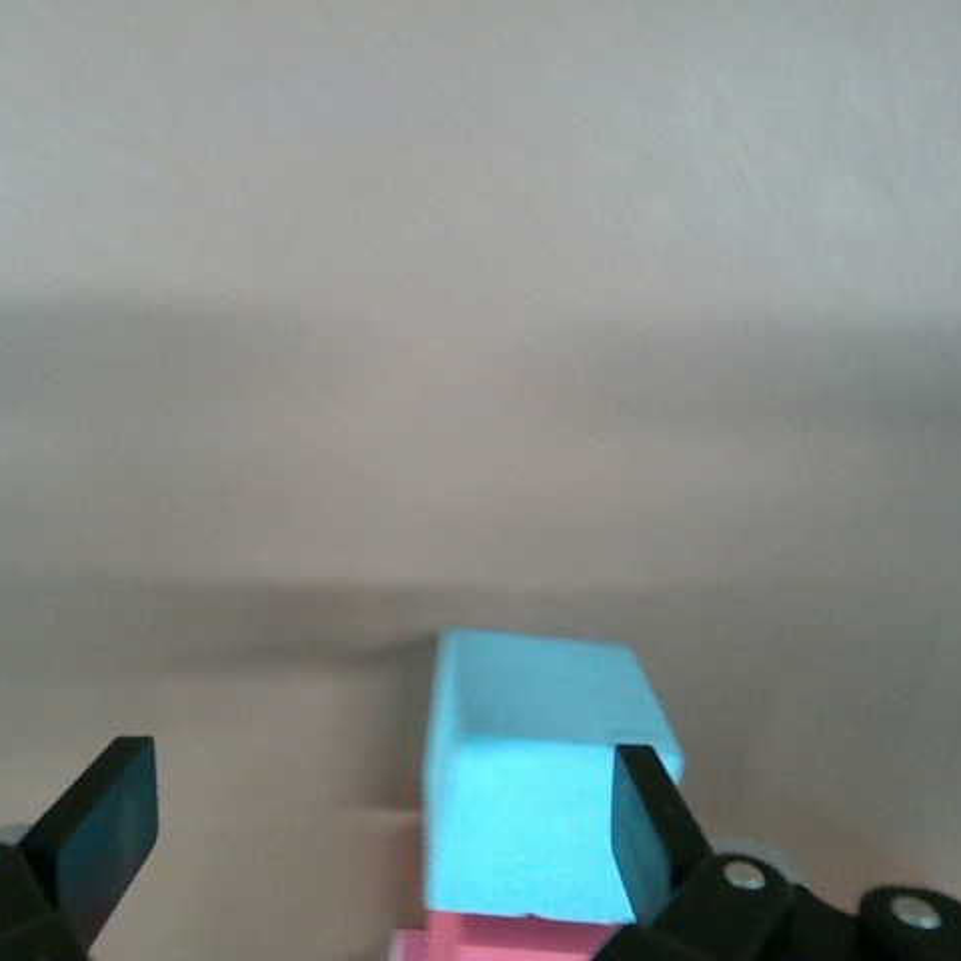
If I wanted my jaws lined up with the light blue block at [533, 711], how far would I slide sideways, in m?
right by 0.036m
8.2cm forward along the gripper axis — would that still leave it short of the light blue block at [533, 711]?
no
